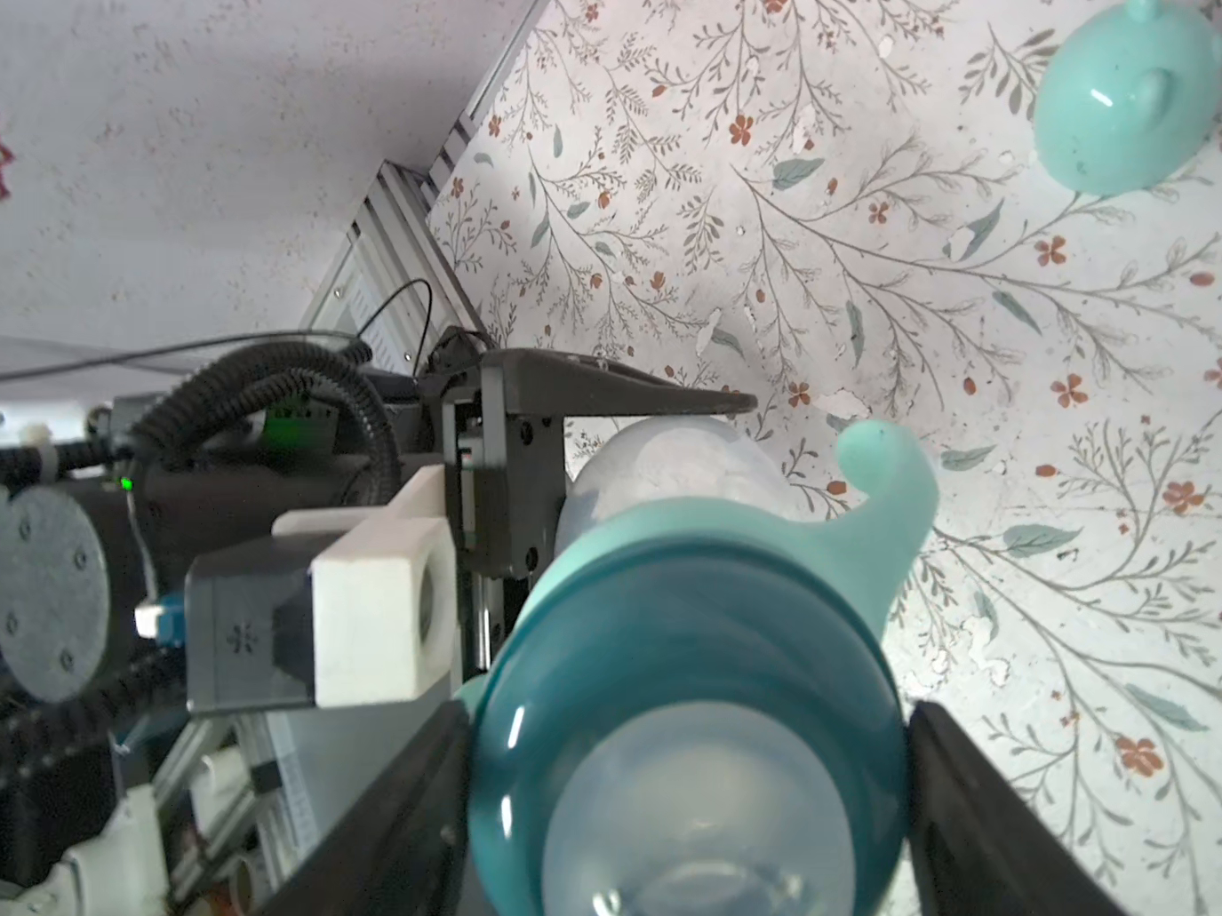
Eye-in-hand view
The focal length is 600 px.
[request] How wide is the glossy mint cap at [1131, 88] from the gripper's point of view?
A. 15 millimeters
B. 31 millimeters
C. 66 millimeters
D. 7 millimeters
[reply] C
